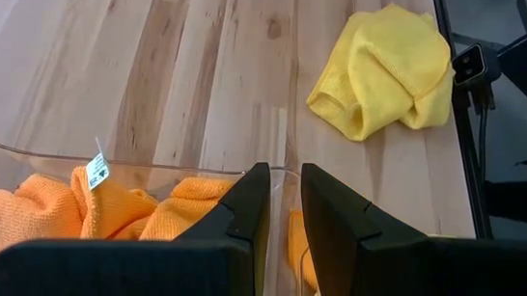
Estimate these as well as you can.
Quick one: depth of the loose yellow towel? Use millimeters.
Answer: 363mm
How much is the width of the loose yellow towel? Use millimeters.
Answer: 155mm
